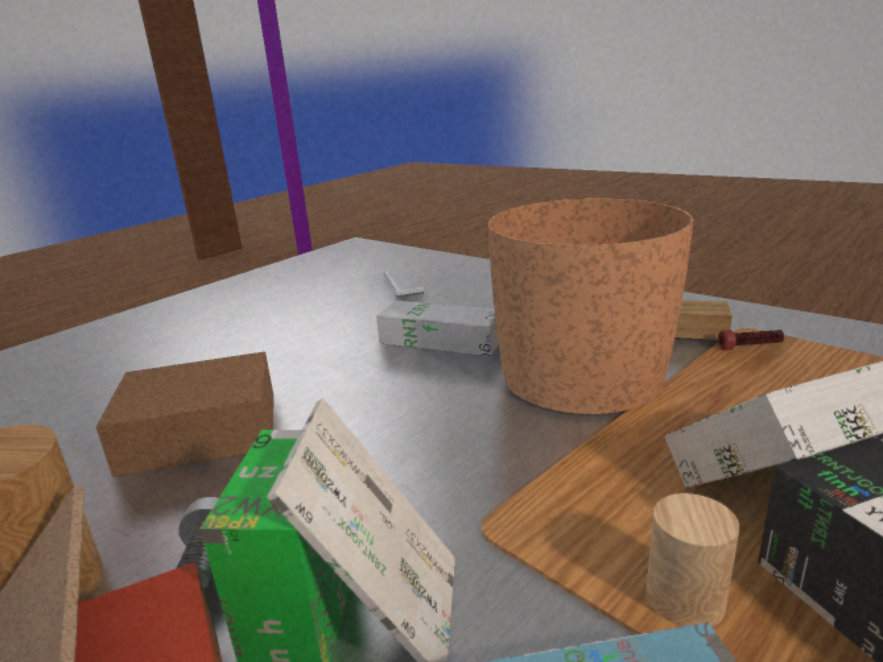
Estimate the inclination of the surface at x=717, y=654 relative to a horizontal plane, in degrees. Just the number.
0
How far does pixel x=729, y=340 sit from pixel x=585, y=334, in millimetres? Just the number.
159
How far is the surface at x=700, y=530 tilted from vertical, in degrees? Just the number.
90
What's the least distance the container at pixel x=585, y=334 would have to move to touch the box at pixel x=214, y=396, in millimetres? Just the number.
165
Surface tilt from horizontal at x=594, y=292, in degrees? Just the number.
88
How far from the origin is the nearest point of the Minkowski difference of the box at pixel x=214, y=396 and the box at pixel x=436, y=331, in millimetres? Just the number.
113
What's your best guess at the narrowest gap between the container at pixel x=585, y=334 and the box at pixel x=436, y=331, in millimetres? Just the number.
18
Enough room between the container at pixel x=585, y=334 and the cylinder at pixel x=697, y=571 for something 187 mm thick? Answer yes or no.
no
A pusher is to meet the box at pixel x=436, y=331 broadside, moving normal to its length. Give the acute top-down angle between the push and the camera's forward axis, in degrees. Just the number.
22
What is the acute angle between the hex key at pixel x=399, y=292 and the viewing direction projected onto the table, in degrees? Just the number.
14
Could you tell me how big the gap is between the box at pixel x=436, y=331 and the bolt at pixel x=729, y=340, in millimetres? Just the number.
167
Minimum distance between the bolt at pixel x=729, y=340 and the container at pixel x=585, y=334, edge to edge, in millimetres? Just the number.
56
